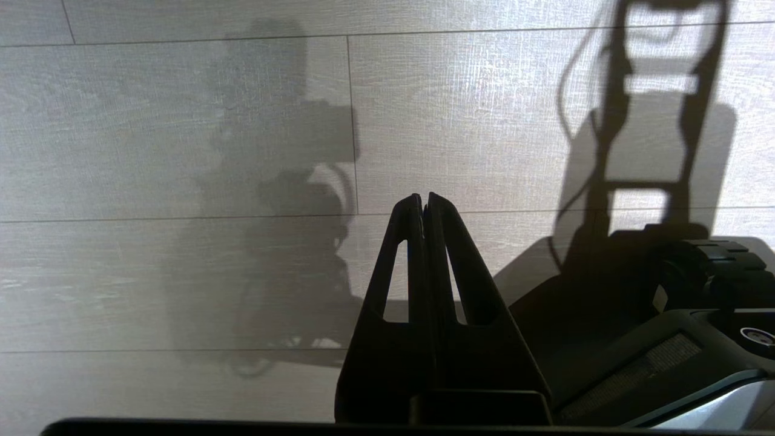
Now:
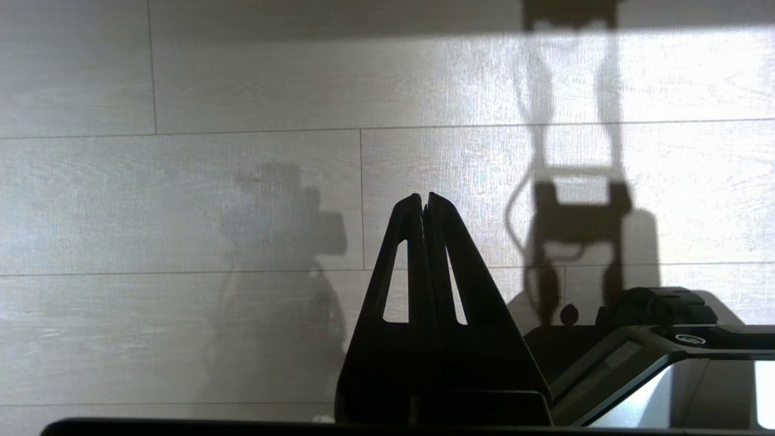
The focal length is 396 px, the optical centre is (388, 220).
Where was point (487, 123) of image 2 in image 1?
[518, 26]
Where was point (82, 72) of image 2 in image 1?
out of view
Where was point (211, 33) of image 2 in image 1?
out of view
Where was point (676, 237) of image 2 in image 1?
[736, 176]
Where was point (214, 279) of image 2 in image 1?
[183, 226]
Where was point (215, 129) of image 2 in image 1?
[153, 36]
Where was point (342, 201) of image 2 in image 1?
[328, 133]
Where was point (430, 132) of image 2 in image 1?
[440, 40]
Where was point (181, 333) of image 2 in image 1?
[156, 283]
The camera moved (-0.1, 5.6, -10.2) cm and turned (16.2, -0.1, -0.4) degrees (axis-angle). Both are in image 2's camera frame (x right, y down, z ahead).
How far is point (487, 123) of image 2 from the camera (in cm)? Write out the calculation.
Same point in image 1: (518, 26)
Lens distortion: small
With the camera's turn undone = (518, 26) rotated by (-16.2, 0.1, 0.4) degrees = (508, 152)
Parallax in y = 152 - 123 = 29 px
Pixels from centre = 152 - 220 = -68 px
Depth = (focal length × move down - pixels from centre × move ahead) / parallax = (396 × 5.6 - (-68) × (-10.2)) / 29 = (2217.6 - 693.6) / 29 = 1524 / 29 = 52.6 cm
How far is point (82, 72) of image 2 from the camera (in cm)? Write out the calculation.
Same point in image 1: out of view, so can't triangulate
Estimated depth ≈ 54.7 cm
